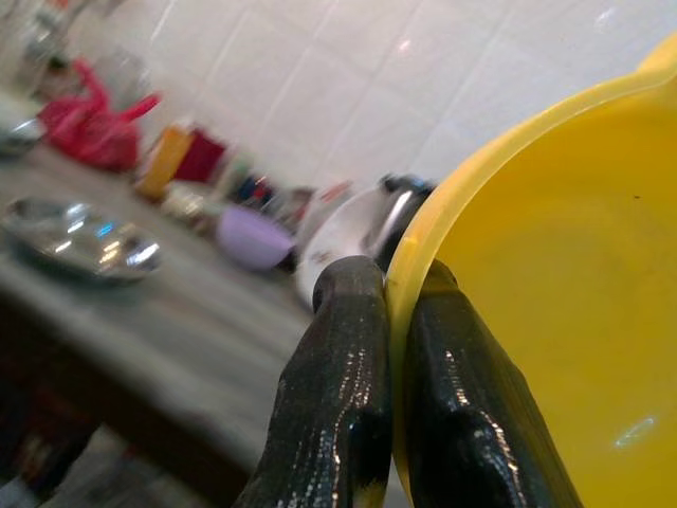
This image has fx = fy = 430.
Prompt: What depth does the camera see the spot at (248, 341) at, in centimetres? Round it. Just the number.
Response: 49

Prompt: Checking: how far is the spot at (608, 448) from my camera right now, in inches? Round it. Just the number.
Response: 5

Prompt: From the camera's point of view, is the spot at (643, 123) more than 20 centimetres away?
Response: No

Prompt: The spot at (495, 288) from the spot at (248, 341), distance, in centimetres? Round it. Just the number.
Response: 41

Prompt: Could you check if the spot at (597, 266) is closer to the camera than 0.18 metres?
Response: Yes

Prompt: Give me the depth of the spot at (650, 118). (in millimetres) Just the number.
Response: 104

